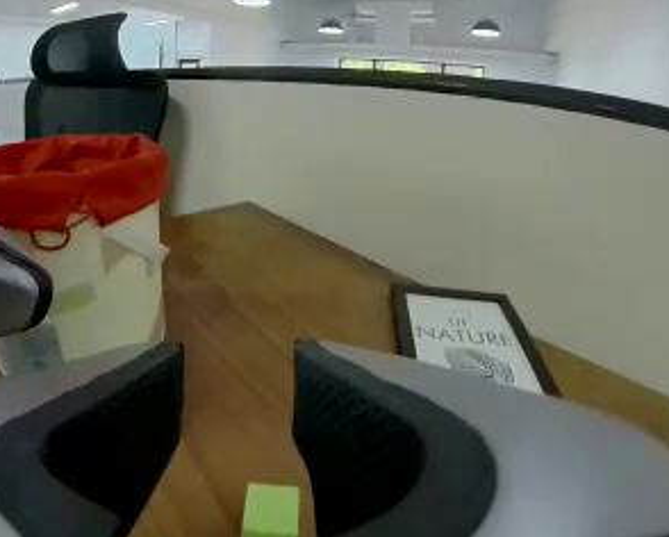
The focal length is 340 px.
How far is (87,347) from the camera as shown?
0.23 metres

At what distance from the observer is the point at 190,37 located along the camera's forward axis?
164.22 inches

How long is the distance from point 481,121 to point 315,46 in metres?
6.19

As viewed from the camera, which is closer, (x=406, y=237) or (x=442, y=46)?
(x=406, y=237)

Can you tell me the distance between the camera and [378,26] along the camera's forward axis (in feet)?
16.57

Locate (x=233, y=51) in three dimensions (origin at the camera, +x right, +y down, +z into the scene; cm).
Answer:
(-155.5, -356.3, 473.6)

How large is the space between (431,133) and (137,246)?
1.510ft

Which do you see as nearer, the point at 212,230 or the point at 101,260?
the point at 101,260

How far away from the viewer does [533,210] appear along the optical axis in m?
0.51

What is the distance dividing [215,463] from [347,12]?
660.1 cm

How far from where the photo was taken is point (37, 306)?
3.49 inches

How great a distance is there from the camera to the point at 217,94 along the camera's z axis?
0.63 metres

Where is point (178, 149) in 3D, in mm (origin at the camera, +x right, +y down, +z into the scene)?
(-366, -276, 723)

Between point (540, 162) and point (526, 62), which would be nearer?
point (540, 162)

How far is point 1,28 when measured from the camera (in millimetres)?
2191

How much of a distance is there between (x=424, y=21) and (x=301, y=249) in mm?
6114

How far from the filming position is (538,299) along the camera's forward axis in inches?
22.05

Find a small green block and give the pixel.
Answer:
[269,515]
